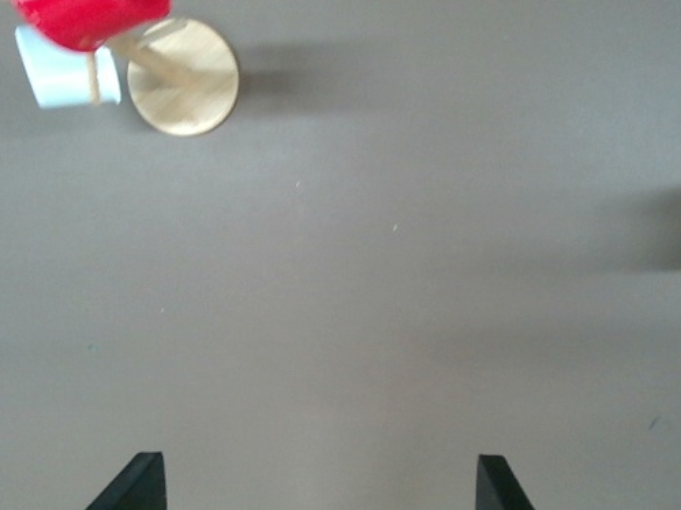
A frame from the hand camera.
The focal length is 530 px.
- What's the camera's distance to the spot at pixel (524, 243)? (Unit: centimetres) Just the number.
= 60.6
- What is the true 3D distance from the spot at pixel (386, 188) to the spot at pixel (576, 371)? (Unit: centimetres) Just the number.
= 31.6
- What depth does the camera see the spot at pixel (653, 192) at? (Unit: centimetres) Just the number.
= 58.8
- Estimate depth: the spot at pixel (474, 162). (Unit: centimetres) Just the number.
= 60.1
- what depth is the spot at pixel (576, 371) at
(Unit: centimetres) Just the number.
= 61.9
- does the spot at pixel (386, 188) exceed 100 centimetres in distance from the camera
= No
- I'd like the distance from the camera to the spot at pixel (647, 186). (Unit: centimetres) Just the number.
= 58.8
